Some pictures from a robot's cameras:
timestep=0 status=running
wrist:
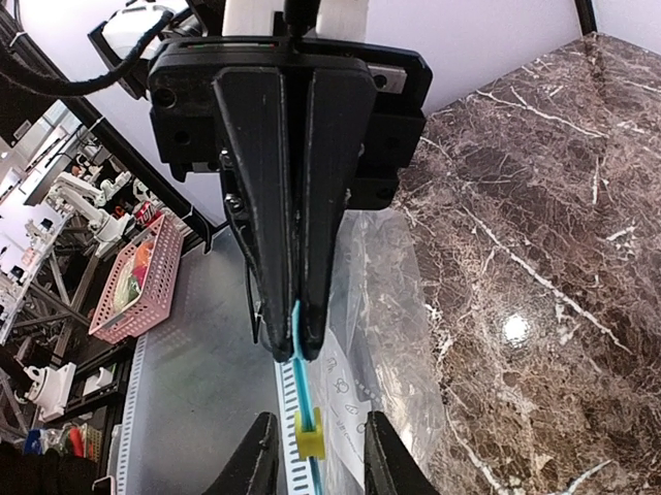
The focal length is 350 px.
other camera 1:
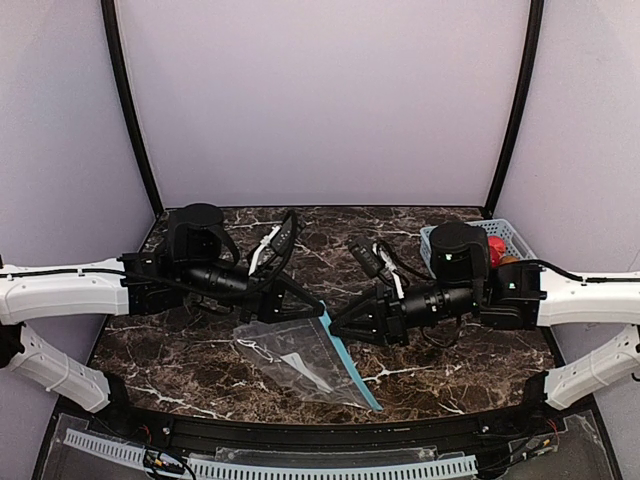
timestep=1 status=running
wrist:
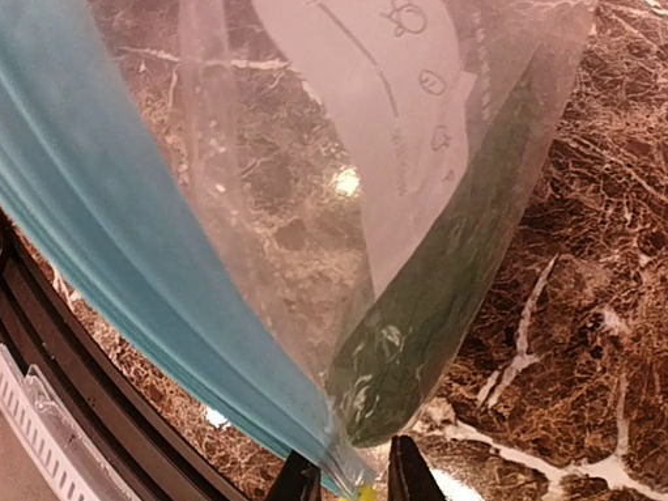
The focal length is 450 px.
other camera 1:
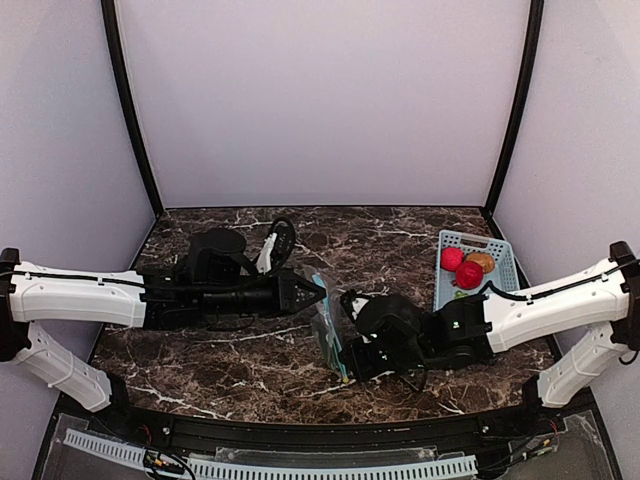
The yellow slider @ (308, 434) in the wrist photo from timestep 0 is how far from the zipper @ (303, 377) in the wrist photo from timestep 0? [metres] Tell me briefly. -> 0.018 m
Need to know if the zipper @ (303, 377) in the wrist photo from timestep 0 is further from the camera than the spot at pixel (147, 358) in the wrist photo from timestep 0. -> no
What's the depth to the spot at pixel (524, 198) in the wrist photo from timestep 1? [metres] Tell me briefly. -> I'd estimate 0.193 m.
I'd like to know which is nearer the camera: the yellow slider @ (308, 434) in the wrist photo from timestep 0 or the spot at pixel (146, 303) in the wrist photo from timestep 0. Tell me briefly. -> the yellow slider @ (308, 434) in the wrist photo from timestep 0
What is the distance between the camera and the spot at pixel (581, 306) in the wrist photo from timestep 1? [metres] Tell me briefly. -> That's 0.170 m.
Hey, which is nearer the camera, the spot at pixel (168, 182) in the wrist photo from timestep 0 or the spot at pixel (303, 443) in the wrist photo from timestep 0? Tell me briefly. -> The nearer one is the spot at pixel (303, 443) in the wrist photo from timestep 0.
